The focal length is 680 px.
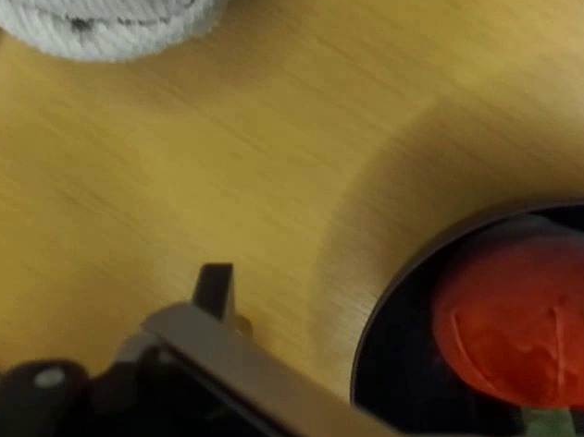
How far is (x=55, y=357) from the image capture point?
391mm

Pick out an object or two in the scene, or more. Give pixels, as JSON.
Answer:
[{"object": "red plush", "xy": [523, 318]}]

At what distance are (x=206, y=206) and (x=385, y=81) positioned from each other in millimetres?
107

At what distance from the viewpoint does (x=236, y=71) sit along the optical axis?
0.306m

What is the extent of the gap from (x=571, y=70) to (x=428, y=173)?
7.2 centimetres

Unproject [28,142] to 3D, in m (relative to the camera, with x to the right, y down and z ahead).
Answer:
(-0.133, -0.039, 0.342)

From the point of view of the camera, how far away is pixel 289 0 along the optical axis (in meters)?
0.289

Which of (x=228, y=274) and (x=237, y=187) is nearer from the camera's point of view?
(x=228, y=274)

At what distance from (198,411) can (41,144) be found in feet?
0.893

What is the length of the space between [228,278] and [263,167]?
18.3cm

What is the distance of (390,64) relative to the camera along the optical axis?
291 mm

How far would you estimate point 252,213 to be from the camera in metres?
0.331

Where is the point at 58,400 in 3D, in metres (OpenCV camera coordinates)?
(-0.034, 0.026, 0.099)

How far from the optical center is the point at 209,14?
0.919ft

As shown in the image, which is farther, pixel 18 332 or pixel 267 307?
pixel 18 332

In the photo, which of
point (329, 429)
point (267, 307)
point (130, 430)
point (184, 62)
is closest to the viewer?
point (329, 429)

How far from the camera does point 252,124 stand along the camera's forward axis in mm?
314

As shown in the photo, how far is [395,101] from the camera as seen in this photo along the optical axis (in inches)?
11.66
